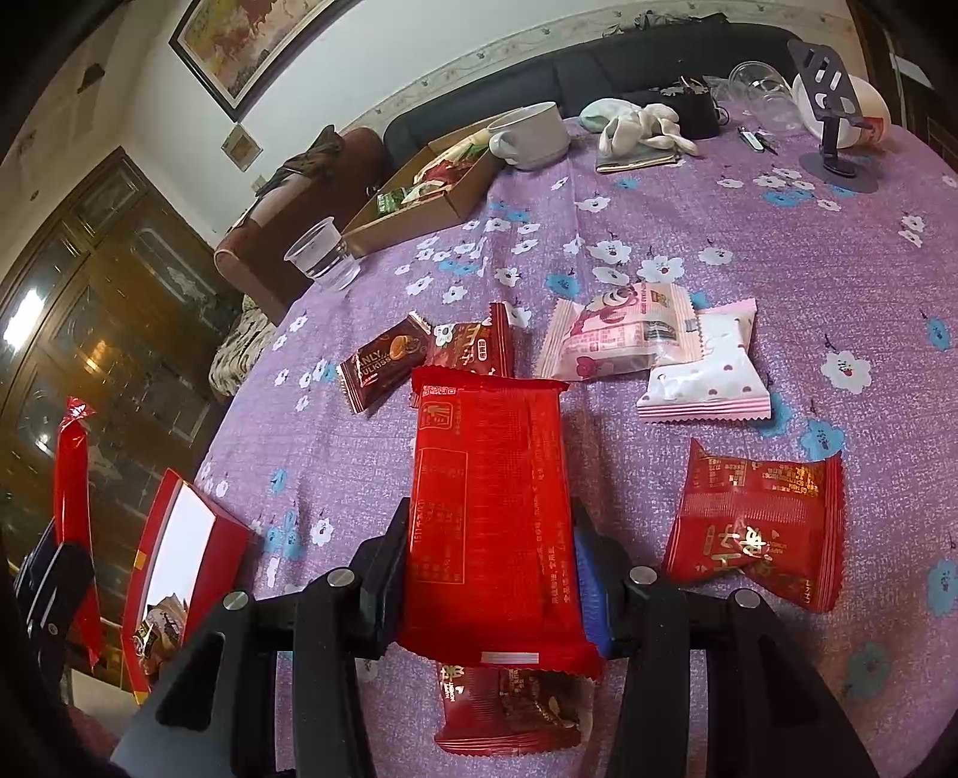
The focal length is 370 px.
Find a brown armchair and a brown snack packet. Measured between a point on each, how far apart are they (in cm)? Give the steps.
Brown armchair: at (247, 258), depth ≈ 99.3 cm
Brown snack packet: at (367, 374), depth ≈ 23.3 cm
Difference across the image ≈ 90.8 cm
Depth difference = 99.3 - 23.3 = 76.0 cm
Total distance = √(difference across the image² + depth difference²) = √(90.8² + 76.0²) = 118.4 cm
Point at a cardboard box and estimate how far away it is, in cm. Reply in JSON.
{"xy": [370, 230], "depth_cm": 37.6}
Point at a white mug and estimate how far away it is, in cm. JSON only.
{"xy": [530, 136], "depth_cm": 30.4}
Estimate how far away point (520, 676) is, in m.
0.096
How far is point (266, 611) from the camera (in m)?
0.064
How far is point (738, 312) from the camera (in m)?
0.132
